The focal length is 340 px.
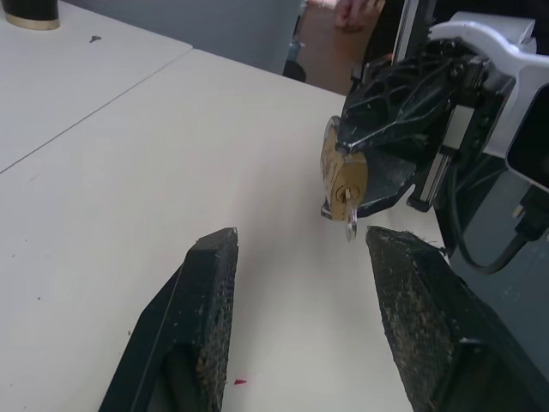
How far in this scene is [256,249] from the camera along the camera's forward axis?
0.866 ft

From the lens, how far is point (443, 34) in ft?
0.51

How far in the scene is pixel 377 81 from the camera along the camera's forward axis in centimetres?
11.9

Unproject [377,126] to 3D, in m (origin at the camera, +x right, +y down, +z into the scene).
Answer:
(0.032, -0.025, 0.105)

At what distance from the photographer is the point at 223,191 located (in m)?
0.31

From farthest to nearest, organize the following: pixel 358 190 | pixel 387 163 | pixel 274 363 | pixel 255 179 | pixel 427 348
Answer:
pixel 255 179 → pixel 274 363 → pixel 387 163 → pixel 358 190 → pixel 427 348

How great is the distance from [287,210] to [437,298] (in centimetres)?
24.7

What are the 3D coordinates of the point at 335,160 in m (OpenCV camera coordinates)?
(0.019, -0.014, 0.105)

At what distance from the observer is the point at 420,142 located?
147 millimetres

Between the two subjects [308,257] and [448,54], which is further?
[308,257]

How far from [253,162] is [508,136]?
24.5 centimetres

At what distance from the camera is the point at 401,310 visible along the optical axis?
7.6 cm

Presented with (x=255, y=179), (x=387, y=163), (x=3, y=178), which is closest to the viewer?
(x=387, y=163)

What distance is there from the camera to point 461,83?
0.13 metres

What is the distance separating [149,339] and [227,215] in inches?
8.86

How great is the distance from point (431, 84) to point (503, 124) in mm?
50

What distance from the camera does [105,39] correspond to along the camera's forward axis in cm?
52.9

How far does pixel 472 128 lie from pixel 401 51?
0.04 metres

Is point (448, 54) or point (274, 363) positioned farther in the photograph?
point (274, 363)

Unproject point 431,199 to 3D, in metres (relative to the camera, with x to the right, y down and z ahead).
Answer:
(0.076, -0.004, 0.166)

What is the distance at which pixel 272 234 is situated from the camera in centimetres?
28.0

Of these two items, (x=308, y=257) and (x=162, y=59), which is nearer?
(x=308, y=257)

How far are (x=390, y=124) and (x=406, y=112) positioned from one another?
1.0cm
